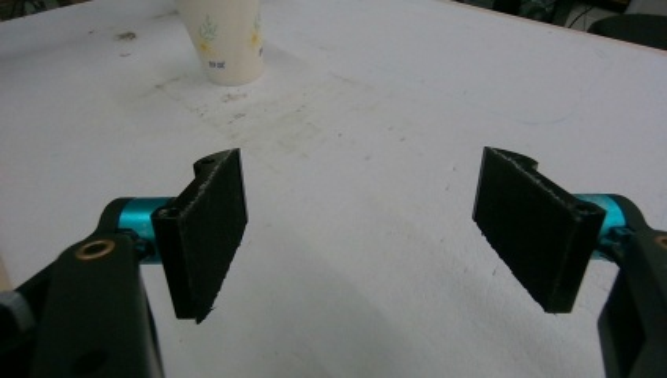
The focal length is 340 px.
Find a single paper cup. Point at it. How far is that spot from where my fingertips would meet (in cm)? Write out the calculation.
Where the fingertips would meet: at (360, 208), depth: about 11.2 cm
Single paper cup: at (224, 38), depth: about 27.1 cm
Forward = object depth - fingertip depth = 27.1 - 11.2 = 15.9 cm
Right of the fingertips: about -9.6 cm
Down from the fingertips: about -12.6 cm
Straight-line distance = sqrt(forward^2 + right^2 + down^2) = sqrt(15.9^2 + (-9.6)^2 + (-12.6)^2) = 22.4 cm
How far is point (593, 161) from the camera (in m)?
0.222
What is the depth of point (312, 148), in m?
0.237
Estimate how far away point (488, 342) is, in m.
0.143
